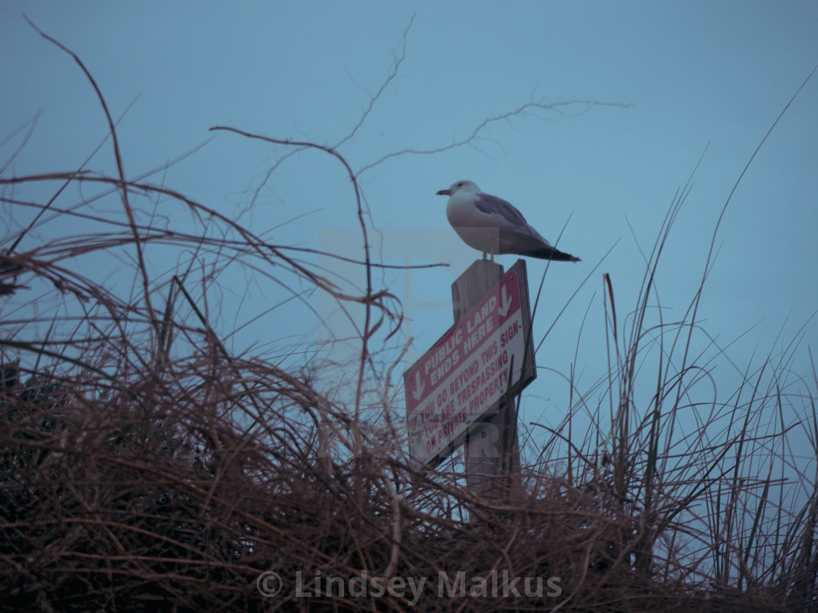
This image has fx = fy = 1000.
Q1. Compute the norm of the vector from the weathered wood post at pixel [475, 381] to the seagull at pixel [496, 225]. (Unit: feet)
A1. around 2.0 ft

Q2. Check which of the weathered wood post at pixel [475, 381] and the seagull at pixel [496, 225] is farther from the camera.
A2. the seagull

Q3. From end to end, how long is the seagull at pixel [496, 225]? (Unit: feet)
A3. around 1.6 ft

